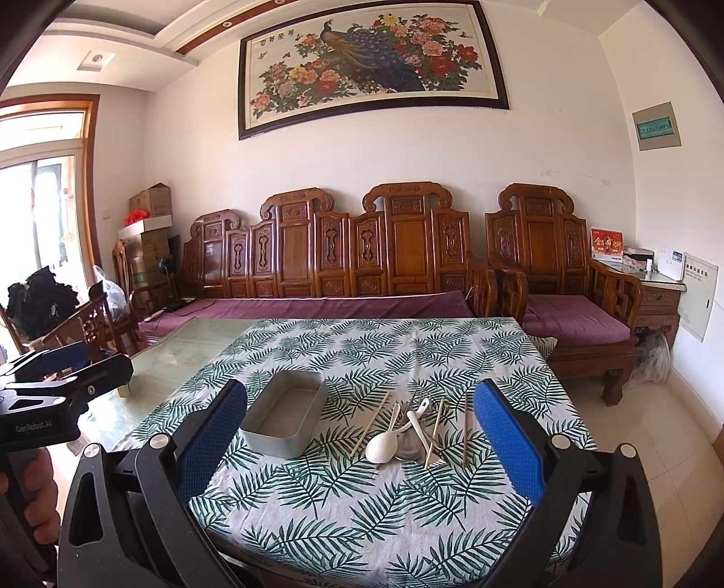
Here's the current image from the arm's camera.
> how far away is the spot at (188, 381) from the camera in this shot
65.6 centimetres.
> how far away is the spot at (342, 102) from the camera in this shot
140.7 centimetres.
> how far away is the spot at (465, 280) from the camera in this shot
149.6 centimetres.
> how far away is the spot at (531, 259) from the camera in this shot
137.9 centimetres.
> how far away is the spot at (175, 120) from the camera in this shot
164.0 centimetres.
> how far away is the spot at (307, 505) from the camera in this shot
33.0 centimetres.
